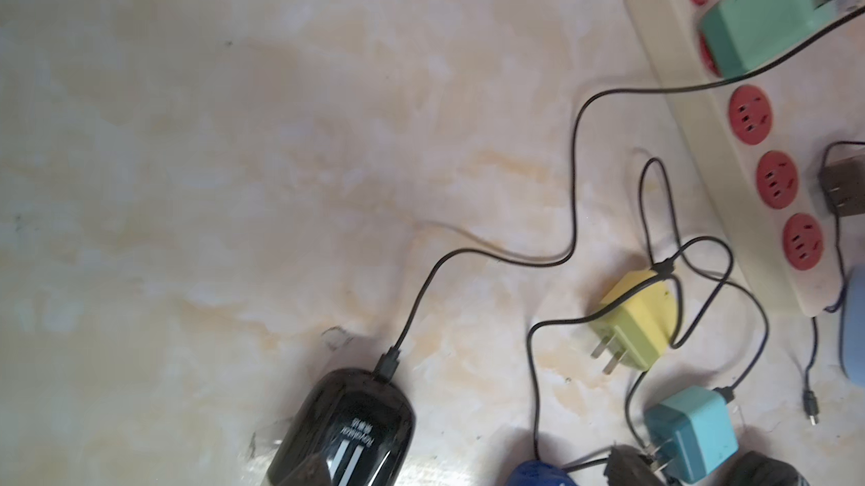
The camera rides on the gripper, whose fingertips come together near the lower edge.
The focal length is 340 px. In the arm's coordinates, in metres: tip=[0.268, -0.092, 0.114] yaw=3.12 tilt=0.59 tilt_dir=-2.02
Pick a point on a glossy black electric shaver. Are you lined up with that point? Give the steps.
Glossy black electric shaver: at (350, 439)
Spot straight below the gripper: (416, 390)
Offset right in the image ≈ -0.033 m
Offset up in the image ≈ -0.011 m
Image right, in the arm's axes = (cos(yaw), sin(yaw)) = (cos(3.12), sin(3.12)) = (-1.000, 0.022)
Image up, in the arm's axes = (-sin(yaw), cos(yaw)) = (-0.022, -1.000)
Move = offset right · image right + offset up · image up = -0.033 · (-1.000, 0.022) + (-0.011) · (-0.022, -1.000) = (0.033, 0.010) m
Goal = tip + move = (0.268, -0.092) + (0.033, 0.010) = (0.301, -0.082) m
Length of the move = √(0.033² + 0.010²) = 0.034 m
Lined up (within 0.02 m)? 0.034 ≥ 0.02, so no
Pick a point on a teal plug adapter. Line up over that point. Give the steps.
Teal plug adapter: at (693, 434)
Spot straight below the gripper: (416, 390)
Offset right in the image ≈ 0.170 m
Offset up in the image ≈ -0.031 m
Image right, in the arm's axes = (cos(yaw), sin(yaw)) = (cos(3.12), sin(3.12)) = (-1.000, 0.022)
Image up, in the arm's axes = (-sin(yaw), cos(yaw)) = (-0.022, -1.000)
Move = offset right · image right + offset up · image up = 0.170 · (-1.000, 0.022) + (-0.031) · (-0.022, -1.000) = (-0.169, 0.035) m
Goal = tip + move = (0.268, -0.092) + (-0.169, 0.035) = (0.099, -0.057) m
Length of the move = √((-0.169)² + 0.035²) = 0.173 m
Already lined up (within 0.02 m)? 0.173 ≥ 0.02, so no
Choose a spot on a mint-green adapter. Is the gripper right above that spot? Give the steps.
Mint-green adapter: at (753, 29)
Spot straight below the gripper: (416, 390)
Offset right in the image ≈ 0.178 m
Offset up in the image ≈ 0.187 m
Image right, in the arm's axes = (cos(yaw), sin(yaw)) = (cos(3.12), sin(3.12)) = (-1.000, 0.022)
Image up, in the arm's axes = (-sin(yaw), cos(yaw)) = (-0.022, -1.000)
Move = offset right · image right + offset up · image up = 0.178 · (-1.000, 0.022) + 0.187 · (-0.022, -1.000) = (-0.182, -0.183) m
Goal = tip + move = (0.268, -0.092) + (-0.182, -0.183) = (0.086, -0.275) m
Length of the move = √((-0.182)² + (-0.183)²) = 0.258 m
Lined up (within 0.02 m)? 0.258 ≥ 0.02, so no
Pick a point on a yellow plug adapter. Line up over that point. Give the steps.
Yellow plug adapter: at (637, 320)
Spot straight below the gripper: (416, 390)
Offset right in the image ≈ 0.127 m
Offset up in the image ≈ 0.036 m
Image right, in the arm's axes = (cos(yaw), sin(yaw)) = (cos(3.12), sin(3.12)) = (-1.000, 0.022)
Image up, in the arm's axes = (-sin(yaw), cos(yaw)) = (-0.022, -1.000)
Move = offset right · image right + offset up · image up = 0.127 · (-1.000, 0.022) + 0.036 · (-0.022, -1.000) = (-0.128, -0.033) m
Goal = tip + move = (0.268, -0.092) + (-0.128, -0.033) = (0.140, -0.125) m
Length of the move = √((-0.128)² + (-0.033)²) = 0.132 m
Already lined up (within 0.02 m)? 0.132 ≥ 0.02, so no
